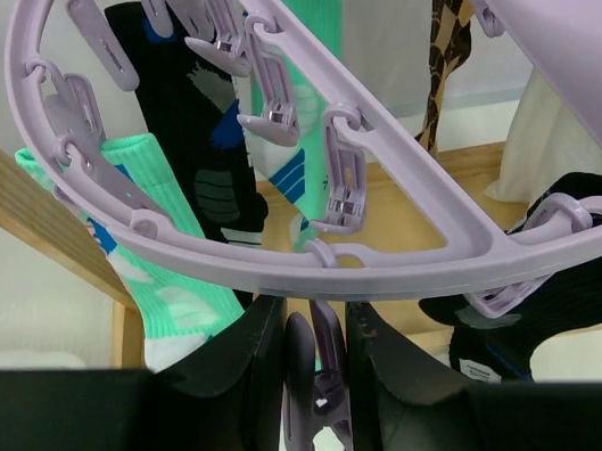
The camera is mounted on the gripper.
[INFO] distance from the spot at x=50, y=279 to the dangling lilac clip peg at pixel x=299, y=419: 58.0 cm
[INFO] depth at the dangling lilac clip peg at pixel x=299, y=419: 12.7 cm
[INFO] closest between the spot at x=412, y=333 and the black patched sock at pixel x=187, y=134: The black patched sock at pixel x=187, y=134
[INFO] estimated depth of the spot at x=409, y=174: 12.3 cm
[INFO] Distance (the spot at x=412, y=333, the black patched sock at pixel x=187, y=134): 32.8 cm
[INFO] real distance the spot at x=295, y=55 to the spot at x=365, y=343: 9.5 cm
[INFO] the spot at x=50, y=279 depth value: 59.9 cm
